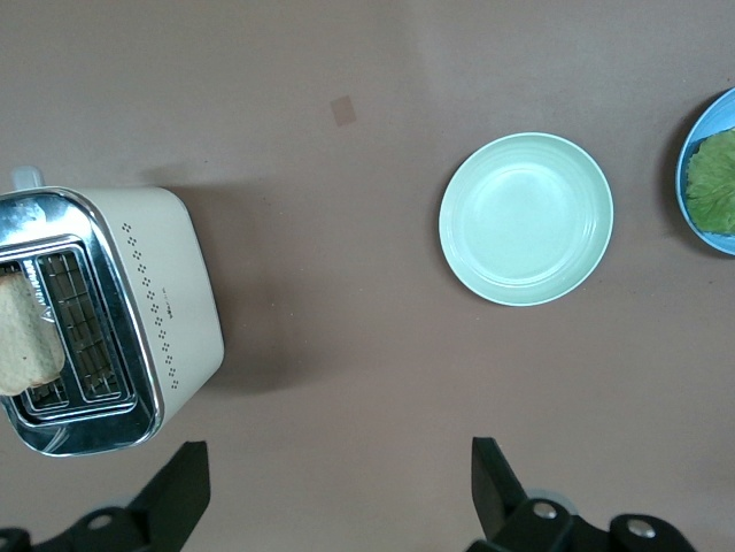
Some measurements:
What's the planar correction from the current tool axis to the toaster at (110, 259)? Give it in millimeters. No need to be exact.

Go 214 mm to the left and 62 mm up.

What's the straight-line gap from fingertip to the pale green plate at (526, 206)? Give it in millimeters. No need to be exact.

Close to 434 mm.

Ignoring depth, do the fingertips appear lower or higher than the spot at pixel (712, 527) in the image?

The fingertips are higher in the image.

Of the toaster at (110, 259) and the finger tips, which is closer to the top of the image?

The toaster at (110, 259) is nearer the top of the image than the finger tips.

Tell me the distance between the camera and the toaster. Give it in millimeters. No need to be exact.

Roughly 380 mm from the viewpoint.

